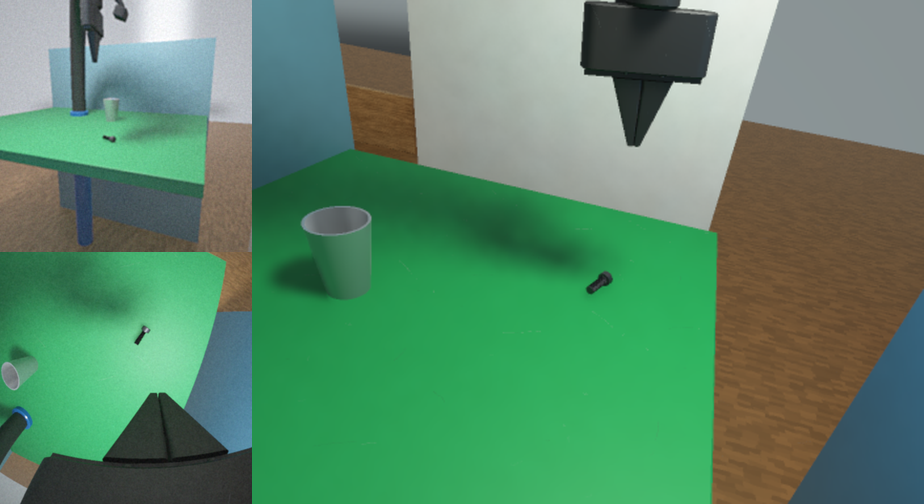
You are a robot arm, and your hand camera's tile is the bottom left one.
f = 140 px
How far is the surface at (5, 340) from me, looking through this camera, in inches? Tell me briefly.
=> The surface at (5, 340) sits about 12.8 inches away.
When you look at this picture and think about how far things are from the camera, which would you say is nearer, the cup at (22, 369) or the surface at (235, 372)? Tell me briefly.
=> The cup at (22, 369) is closer to the camera.
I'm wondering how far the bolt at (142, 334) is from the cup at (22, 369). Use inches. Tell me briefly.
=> About 11.1 inches apart.
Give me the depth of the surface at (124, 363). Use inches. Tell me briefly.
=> It's 12.9 inches away.
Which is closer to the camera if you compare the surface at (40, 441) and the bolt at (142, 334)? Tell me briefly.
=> The bolt at (142, 334) is the nearer one.
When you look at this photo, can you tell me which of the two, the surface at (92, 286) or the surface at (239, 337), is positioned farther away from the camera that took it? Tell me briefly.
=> My answer is the surface at (239, 337).
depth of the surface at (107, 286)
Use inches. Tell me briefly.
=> Roughly 10.4 inches.
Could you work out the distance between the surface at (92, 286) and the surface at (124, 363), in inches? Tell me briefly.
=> I'd say 7.6 inches.
